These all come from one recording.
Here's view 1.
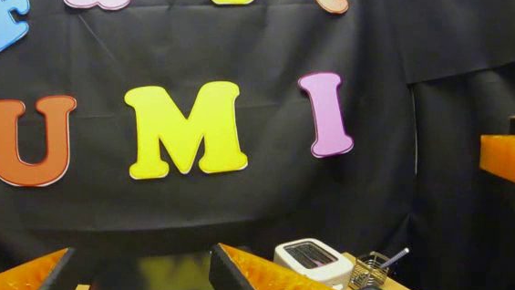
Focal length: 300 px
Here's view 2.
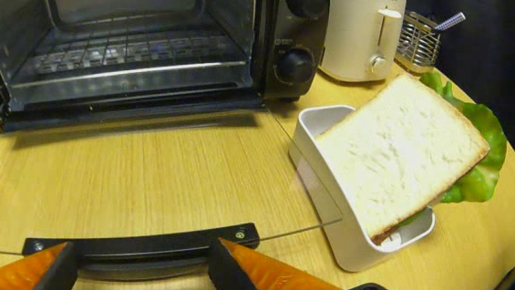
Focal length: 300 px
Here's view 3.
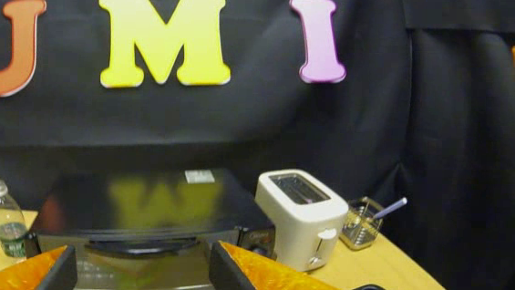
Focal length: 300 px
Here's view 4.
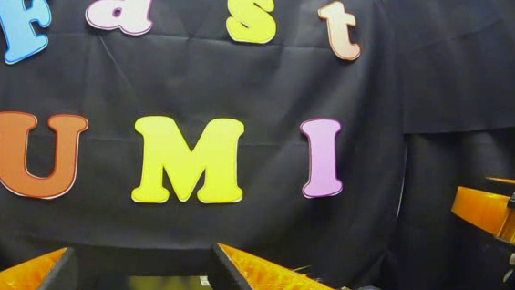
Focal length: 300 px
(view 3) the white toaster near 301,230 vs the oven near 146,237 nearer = the oven
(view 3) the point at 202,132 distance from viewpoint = 73.4 cm
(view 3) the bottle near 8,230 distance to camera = 31.7 cm
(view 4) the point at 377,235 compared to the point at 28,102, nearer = the point at 28,102
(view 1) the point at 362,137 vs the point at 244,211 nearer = the point at 244,211
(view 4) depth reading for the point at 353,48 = 102.1 cm
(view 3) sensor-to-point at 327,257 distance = 48.7 cm
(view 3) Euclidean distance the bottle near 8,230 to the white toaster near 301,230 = 47.1 cm
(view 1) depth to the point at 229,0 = 85.8 cm
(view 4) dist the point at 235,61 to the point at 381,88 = 57.8 cm
